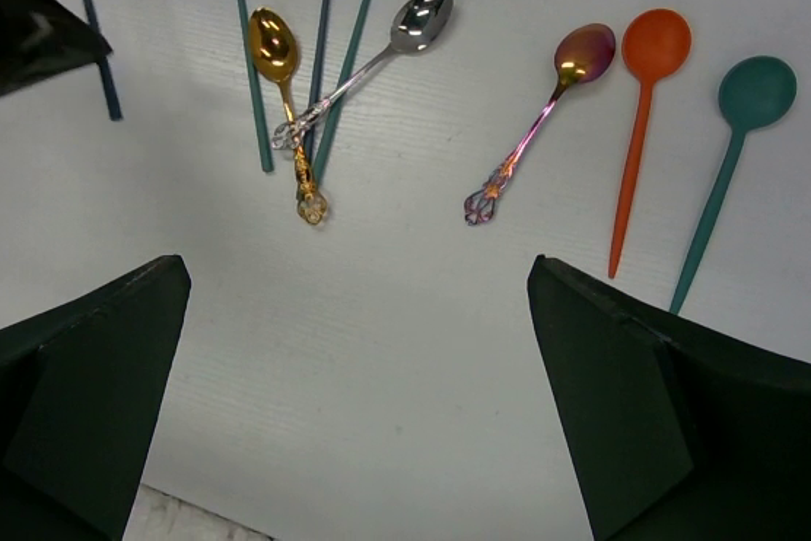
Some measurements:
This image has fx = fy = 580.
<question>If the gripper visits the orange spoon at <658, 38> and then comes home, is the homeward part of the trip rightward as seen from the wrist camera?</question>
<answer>No</answer>
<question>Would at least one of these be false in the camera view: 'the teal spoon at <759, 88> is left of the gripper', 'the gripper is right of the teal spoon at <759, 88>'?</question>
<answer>Yes</answer>
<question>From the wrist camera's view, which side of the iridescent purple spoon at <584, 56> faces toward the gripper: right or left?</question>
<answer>Left</answer>
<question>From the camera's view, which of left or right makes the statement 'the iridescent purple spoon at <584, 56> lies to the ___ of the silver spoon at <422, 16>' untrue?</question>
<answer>Left</answer>
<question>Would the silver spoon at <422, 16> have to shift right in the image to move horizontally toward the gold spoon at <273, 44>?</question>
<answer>No</answer>
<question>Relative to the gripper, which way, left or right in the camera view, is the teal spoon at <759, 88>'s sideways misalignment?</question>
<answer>Right</answer>
